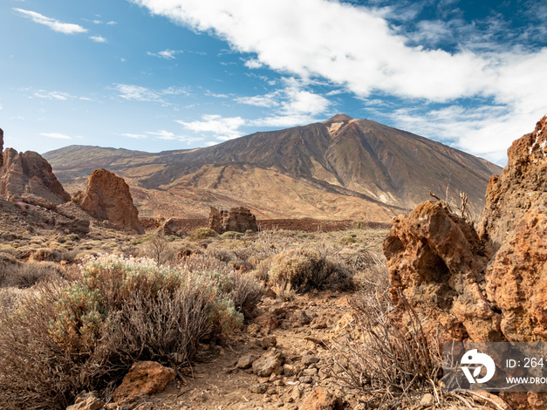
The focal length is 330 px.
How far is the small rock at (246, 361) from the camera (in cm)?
344.1
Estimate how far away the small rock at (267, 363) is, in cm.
326.8
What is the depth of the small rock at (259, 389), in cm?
296.1
